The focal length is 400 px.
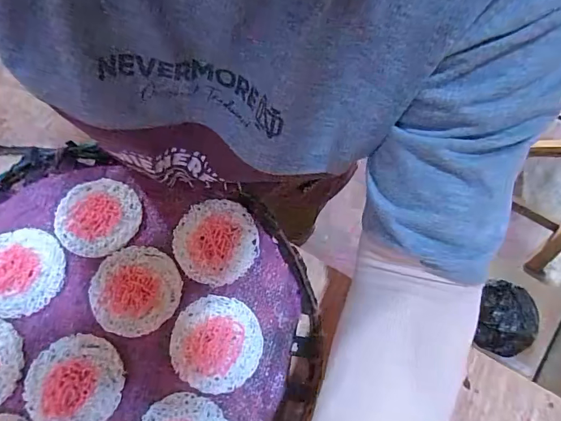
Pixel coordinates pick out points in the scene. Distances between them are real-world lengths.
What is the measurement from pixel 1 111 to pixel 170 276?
0.895ft

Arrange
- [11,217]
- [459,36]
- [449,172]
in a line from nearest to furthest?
1. [459,36]
2. [449,172]
3. [11,217]

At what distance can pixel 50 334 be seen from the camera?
14.28 inches

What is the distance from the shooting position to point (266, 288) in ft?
1.239

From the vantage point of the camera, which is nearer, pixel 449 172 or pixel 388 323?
pixel 449 172

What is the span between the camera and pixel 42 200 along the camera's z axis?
0.398 meters

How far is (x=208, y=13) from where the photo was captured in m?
0.237

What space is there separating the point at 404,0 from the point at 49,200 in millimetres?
363

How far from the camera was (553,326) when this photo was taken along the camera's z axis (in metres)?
1.048

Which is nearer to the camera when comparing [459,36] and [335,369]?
[459,36]

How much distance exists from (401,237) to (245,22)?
162 millimetres

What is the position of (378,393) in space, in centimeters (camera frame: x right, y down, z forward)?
(5.7, 10.6, 23.3)

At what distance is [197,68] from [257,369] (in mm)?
253

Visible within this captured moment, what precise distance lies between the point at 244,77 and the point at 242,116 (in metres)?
0.031

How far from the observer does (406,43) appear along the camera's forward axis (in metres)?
0.204

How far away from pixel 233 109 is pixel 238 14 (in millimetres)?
83

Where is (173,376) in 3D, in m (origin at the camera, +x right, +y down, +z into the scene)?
(-0.094, 0.146, 0.354)

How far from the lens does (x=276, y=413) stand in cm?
34.3

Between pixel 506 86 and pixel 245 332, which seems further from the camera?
pixel 245 332

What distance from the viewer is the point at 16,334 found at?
36.1cm

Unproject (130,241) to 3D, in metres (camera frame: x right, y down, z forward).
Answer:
(-0.145, 0.030, 0.391)

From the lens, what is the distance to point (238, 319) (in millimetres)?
366

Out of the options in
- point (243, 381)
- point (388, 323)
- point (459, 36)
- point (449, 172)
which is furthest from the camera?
point (243, 381)
